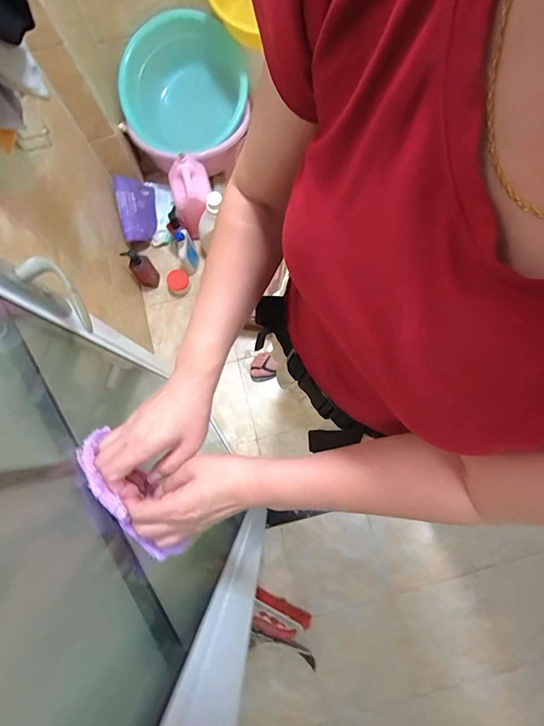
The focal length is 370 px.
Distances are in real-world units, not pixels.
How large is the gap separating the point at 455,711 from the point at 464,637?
197mm

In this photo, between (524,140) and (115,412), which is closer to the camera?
(524,140)

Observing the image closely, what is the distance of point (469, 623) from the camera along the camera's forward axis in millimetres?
1168

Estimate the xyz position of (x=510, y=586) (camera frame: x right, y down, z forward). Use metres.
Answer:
(0.764, 0.713, 1.185)

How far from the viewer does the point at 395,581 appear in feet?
3.938

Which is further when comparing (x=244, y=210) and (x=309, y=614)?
(x=309, y=614)

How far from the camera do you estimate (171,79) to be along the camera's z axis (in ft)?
4.323

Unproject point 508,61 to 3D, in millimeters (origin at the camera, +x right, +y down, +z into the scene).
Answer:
(89, -113, 140)

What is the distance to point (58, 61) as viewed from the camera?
0.918 meters

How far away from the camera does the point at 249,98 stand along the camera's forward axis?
49.90 inches

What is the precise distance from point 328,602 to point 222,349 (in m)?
1.136

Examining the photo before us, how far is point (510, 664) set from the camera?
1132mm

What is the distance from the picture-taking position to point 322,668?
3.795 feet

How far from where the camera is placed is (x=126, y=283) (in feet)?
3.898

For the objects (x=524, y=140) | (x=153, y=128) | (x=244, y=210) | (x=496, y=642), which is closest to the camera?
(x=524, y=140)

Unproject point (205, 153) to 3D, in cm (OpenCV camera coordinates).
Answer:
(-22.4, -70.8, 125.6)

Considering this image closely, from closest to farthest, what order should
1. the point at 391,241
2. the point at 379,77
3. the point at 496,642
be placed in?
the point at 379,77 → the point at 391,241 → the point at 496,642

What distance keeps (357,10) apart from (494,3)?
0.060m

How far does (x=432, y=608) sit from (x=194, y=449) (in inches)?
48.34

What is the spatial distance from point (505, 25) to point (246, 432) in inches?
48.19

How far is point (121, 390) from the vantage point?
4.146 ft

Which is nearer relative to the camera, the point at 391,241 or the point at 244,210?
the point at 391,241
